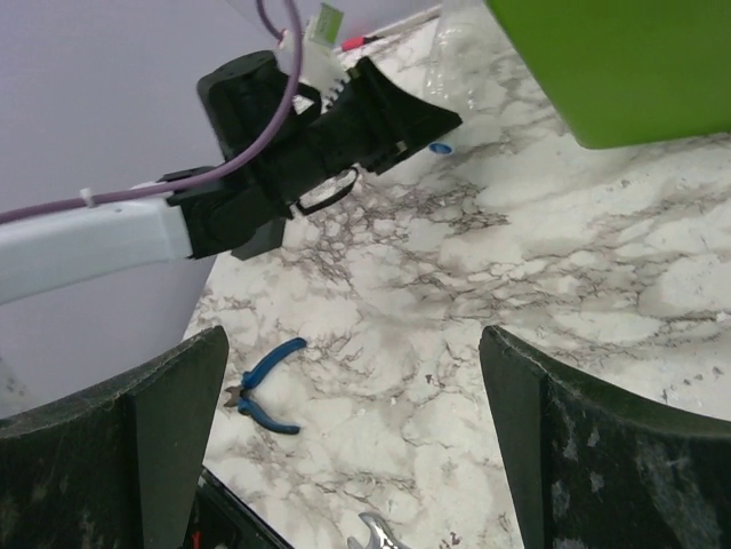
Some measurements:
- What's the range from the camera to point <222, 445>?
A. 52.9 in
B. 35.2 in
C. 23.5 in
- C.
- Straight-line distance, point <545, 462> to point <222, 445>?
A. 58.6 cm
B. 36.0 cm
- A.
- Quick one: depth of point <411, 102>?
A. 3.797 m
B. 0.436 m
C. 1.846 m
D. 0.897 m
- B.
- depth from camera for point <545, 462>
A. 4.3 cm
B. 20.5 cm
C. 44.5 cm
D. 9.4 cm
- D.
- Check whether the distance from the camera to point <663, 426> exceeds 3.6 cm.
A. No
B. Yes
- B.
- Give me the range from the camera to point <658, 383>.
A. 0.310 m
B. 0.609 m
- A.
